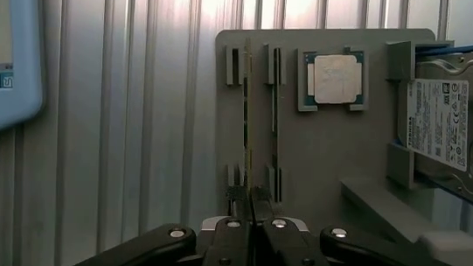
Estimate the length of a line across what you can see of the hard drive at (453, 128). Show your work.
True span: about 10.5 cm
Opposite edges: (453, 47), (453, 192)
Span in pixels = 192 - 47 = 145 px
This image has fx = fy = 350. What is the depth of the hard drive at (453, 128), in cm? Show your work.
Distance = focal length * true span / span in pixels = 350 * 10.5 / 145 = 25.3 cm
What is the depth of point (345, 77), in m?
0.308
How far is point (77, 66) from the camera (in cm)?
32.0
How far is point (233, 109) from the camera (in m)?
0.320
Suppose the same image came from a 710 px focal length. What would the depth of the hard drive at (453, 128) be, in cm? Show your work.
Distance = focal length * true span / span in pixels = 710 * 10.5 / 145 = 51.4 cm
